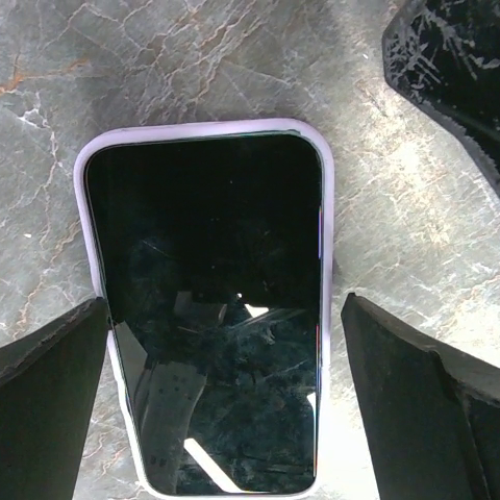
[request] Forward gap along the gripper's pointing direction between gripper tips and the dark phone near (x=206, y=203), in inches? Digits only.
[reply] 0.8
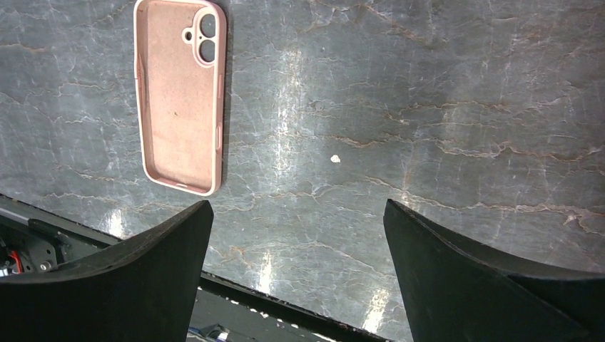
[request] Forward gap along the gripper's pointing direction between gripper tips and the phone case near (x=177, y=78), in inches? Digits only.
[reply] 5.3
